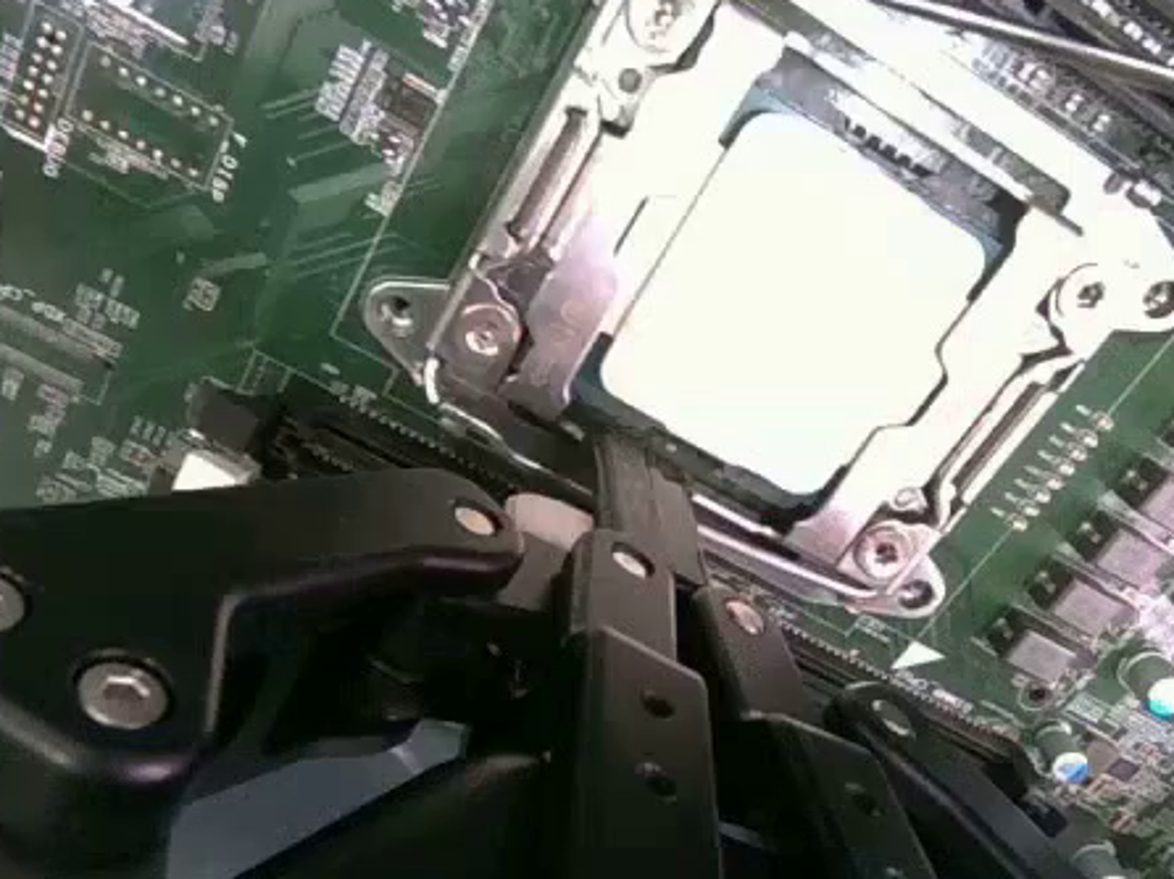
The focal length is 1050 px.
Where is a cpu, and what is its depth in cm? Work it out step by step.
Position in the image: (801, 290)
Edge pixels: (714, 455), (886, 178)
Size in the image = √((886 - 714)² + (455 - 178)²) = 326 px
Real size ≈ 4.5 cm
Depth = focal length · real size / size in the image = 1050 · 4.5 / 326 = 14.5 cm
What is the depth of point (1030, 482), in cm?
16.4
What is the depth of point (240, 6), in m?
0.136
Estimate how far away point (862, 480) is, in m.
0.164
